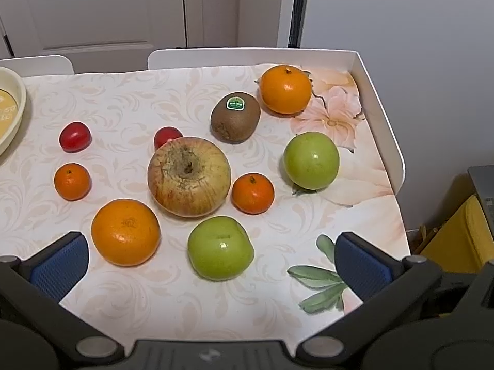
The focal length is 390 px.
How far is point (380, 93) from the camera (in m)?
0.63
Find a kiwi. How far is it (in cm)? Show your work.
Pixel: (236, 116)
Edges: (214, 108), (256, 126)
Size in pixels = sqrt((256 - 214)^2 + (126 - 108)^2) = 46 px
Real size: about 4.9 cm
Depth = focal length * real size / size in pixels = 390 * 4.9 / 46 = 41.5 cm
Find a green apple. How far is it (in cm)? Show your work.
Pixel: (219, 245)
Edges: (206, 220), (232, 277)
Size in pixels = sqrt((232 - 206)^2 + (277 - 220)^2) = 63 px
Real size: about 5.1 cm
Depth = focal length * real size / size in pixels = 390 * 5.1 / 63 = 31.6 cm
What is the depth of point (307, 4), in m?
0.50
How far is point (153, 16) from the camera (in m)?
1.39
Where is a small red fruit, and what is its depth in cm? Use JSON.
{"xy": [75, 135], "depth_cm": 40.1}
